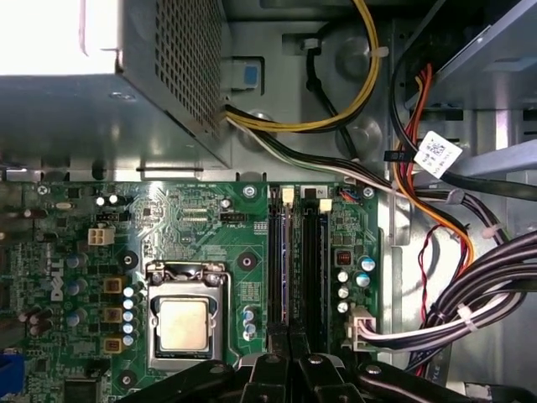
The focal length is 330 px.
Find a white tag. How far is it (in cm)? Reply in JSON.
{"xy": [437, 154], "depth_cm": 12.5}
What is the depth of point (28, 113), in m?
0.094
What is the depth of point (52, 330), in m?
0.208
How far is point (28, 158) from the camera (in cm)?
17.5
